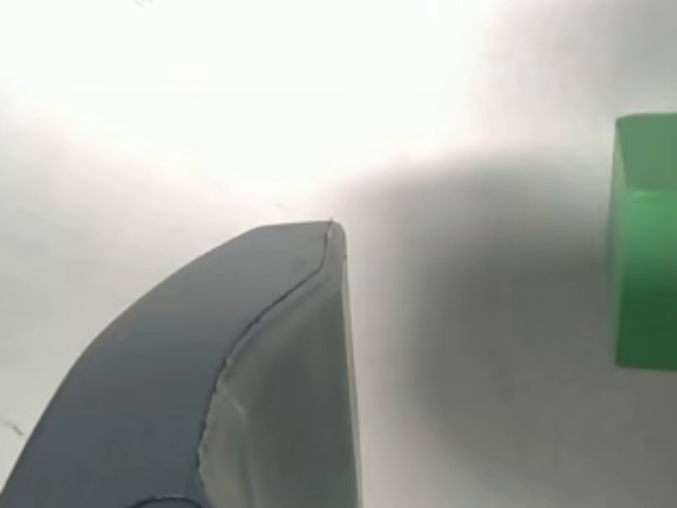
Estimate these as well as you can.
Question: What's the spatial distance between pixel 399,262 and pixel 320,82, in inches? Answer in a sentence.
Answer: A string stretched from pixel 399,262 to pixel 320,82 would measure 2.0 inches.

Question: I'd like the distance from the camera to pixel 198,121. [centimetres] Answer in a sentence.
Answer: The z-distance from the camera to pixel 198,121 is 20.8 centimetres.

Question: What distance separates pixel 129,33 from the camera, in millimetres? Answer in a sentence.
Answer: Pixel 129,33 is at a depth of 200 millimetres.

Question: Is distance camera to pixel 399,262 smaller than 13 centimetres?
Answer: no

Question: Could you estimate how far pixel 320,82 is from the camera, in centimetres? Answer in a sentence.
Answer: Pixel 320,82 is at a depth of 19.6 centimetres.

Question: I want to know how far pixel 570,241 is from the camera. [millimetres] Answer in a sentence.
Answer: Measured from the camera, pixel 570,241 is 201 millimetres away.

